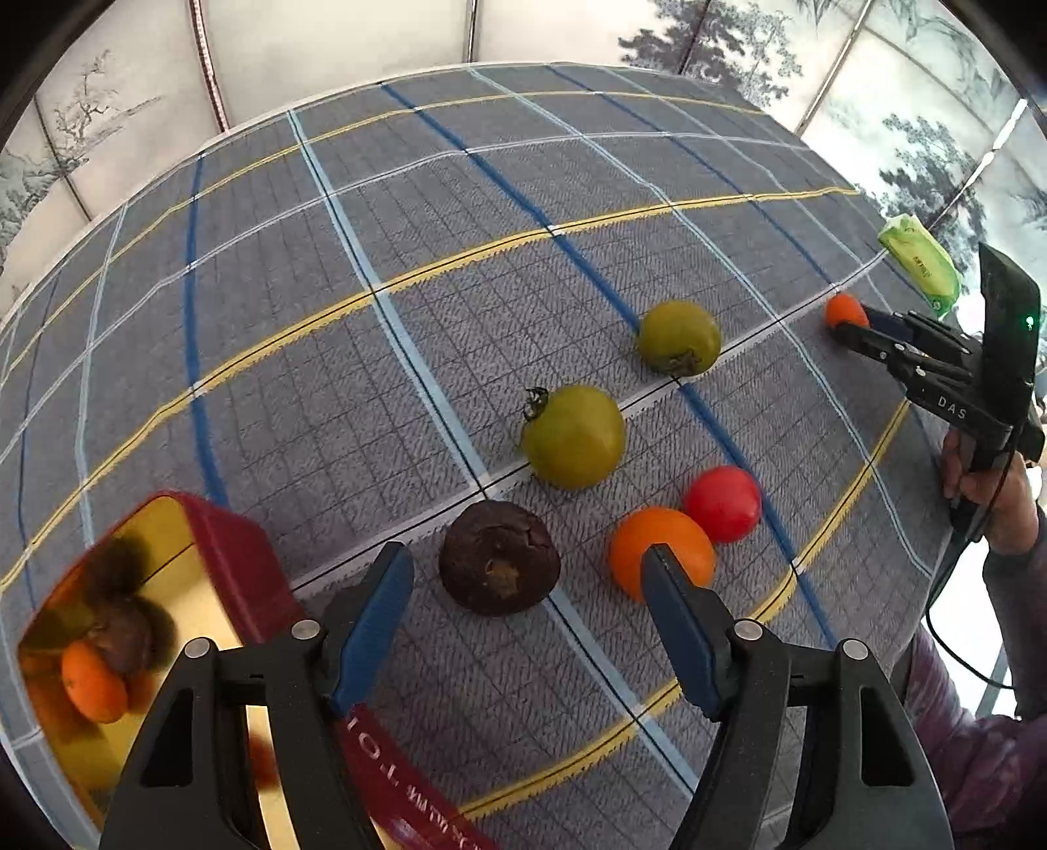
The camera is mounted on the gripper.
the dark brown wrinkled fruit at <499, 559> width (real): 3.6 cm
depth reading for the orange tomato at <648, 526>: 12.6 cm
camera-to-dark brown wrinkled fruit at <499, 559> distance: 11.7 cm
